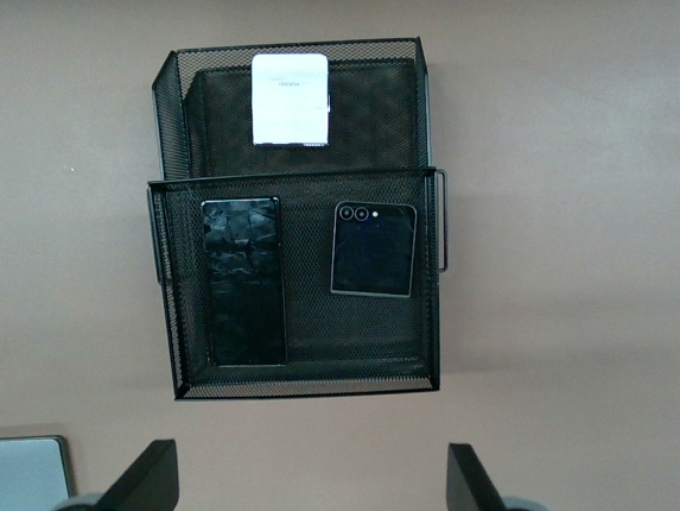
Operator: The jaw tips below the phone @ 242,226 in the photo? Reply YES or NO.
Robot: YES
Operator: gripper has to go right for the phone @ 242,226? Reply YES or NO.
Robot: NO
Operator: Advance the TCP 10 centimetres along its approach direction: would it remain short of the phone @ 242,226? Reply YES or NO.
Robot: YES
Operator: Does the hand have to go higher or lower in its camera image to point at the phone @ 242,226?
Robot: up
